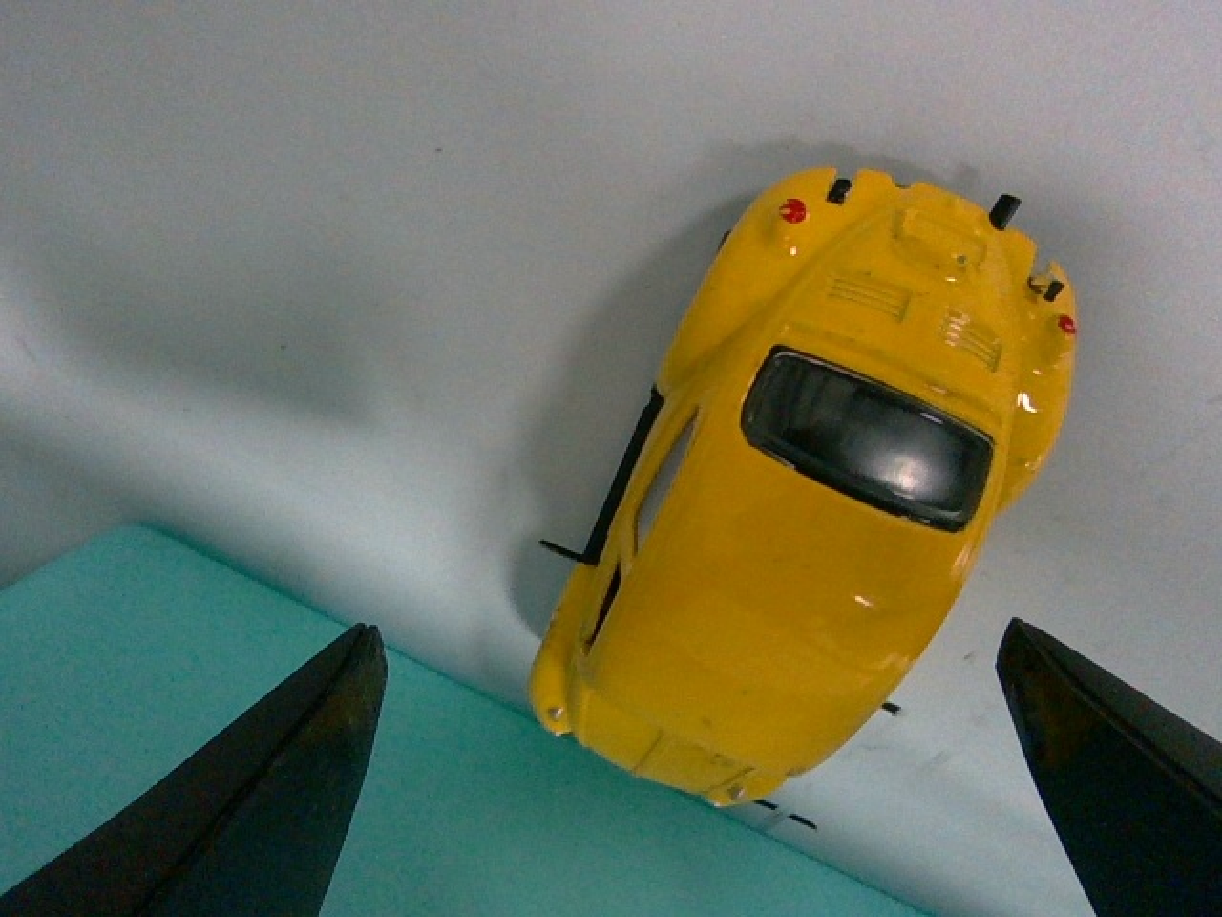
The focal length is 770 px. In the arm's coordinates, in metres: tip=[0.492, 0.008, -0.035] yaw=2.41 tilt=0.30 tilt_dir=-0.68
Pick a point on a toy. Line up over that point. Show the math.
Toy: at (860, 400)
Going straight down, the gripper lands at: (677, 630)
Gap right in the image ≈ 0.017 m
Gap up in the image ≈ 0.035 m
Image right, in the arm's axes = (cos(yaw), sin(yaw)) = (cos(2.41), sin(2.41)) = (-0.744, 0.668)
Image up, in the arm's axes = (-sin(yaw), cos(yaw)) = (-0.668, -0.744)
Move = gap right × image right + gap up × image up = 0.017 × (-0.744, 0.668) + 0.035 × (-0.668, -0.744) = (-0.036, -0.015) m
Goal = tip + move = (0.492, 0.008) + (-0.036, -0.015) = (0.456, -0.007) m
Distance to move = √((-0.036)² + (-0.015)²) = 0.039 m
Already lined up (within 0.02 m)? 0.039 ≥ 0.02, so no
